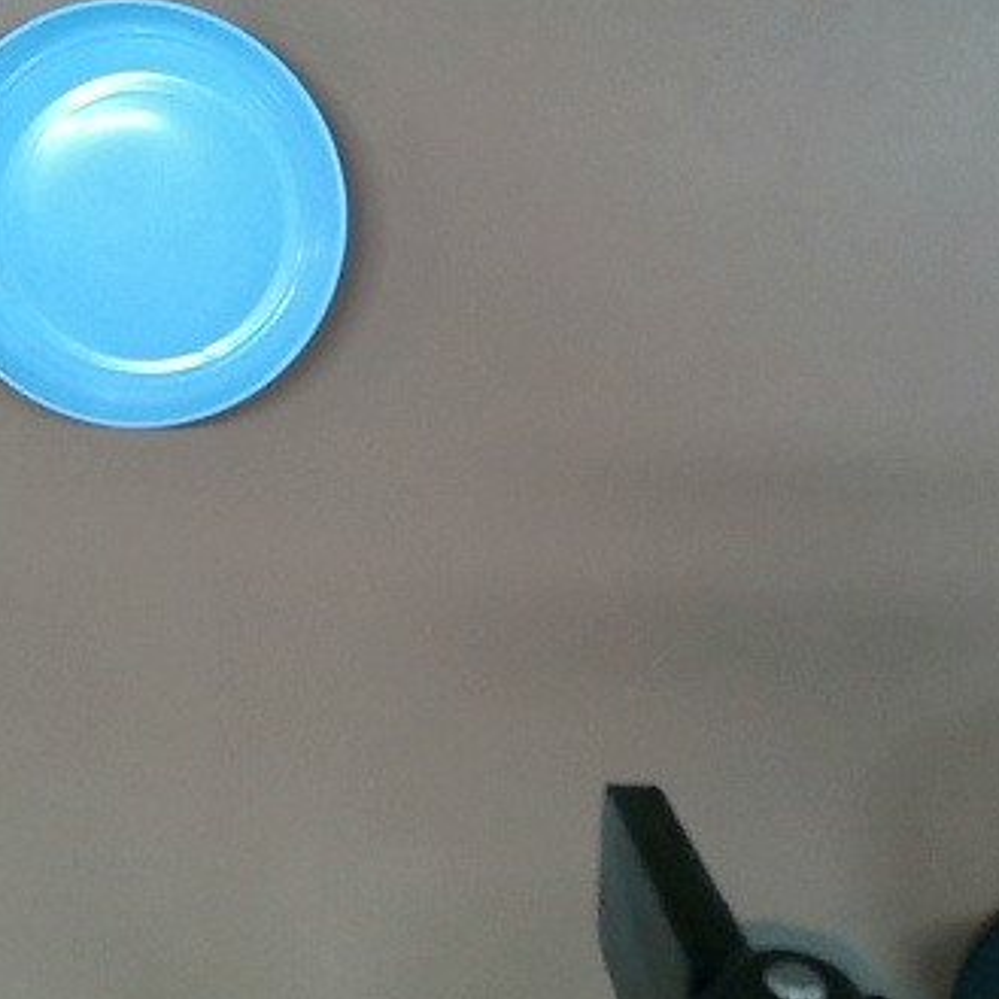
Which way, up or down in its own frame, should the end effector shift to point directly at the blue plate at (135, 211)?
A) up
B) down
A) up
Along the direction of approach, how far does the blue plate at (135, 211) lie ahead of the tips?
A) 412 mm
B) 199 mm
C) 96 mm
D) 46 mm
A) 412 mm
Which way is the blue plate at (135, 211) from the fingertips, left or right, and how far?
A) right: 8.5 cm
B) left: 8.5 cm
B) left: 8.5 cm
